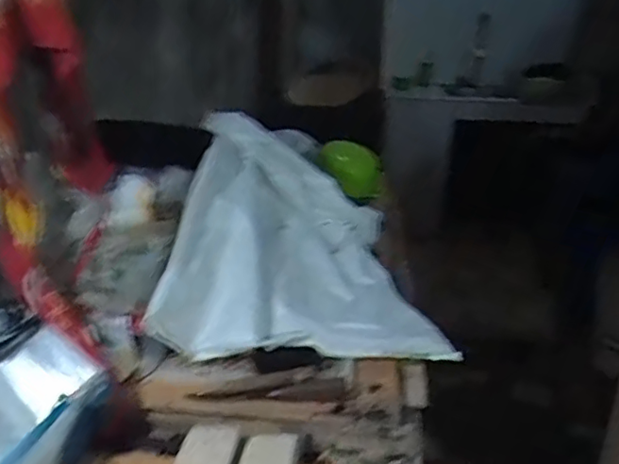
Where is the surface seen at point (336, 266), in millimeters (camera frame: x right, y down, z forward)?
(56, 72, 1270)

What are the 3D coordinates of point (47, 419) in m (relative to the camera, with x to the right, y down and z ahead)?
(-0.355, 0.254, 0.808)

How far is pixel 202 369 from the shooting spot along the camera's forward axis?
98.0 centimetres

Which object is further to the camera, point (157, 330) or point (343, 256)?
point (343, 256)

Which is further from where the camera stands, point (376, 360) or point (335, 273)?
point (335, 273)

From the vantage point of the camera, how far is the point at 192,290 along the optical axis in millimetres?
1007

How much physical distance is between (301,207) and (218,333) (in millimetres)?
381

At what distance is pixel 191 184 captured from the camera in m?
1.078

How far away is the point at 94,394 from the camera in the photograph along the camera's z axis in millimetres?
840

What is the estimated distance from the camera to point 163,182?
1.067 metres

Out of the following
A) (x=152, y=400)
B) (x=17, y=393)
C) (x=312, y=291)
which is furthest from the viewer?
(x=312, y=291)

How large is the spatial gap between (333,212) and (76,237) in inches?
22.32

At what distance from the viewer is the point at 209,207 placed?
3.574 ft

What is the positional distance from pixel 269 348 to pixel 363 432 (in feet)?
0.677

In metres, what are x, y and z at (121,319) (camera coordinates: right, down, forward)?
(-0.312, 0.145, 0.994)

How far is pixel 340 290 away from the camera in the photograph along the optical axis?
4.047 feet

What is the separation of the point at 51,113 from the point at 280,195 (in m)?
0.502

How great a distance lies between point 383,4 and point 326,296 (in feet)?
6.002

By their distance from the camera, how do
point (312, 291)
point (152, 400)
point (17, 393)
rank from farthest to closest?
1. point (312, 291)
2. point (152, 400)
3. point (17, 393)

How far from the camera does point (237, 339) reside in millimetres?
1020

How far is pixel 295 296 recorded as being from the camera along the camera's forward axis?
3.781 ft

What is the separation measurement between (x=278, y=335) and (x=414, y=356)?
0.233 metres
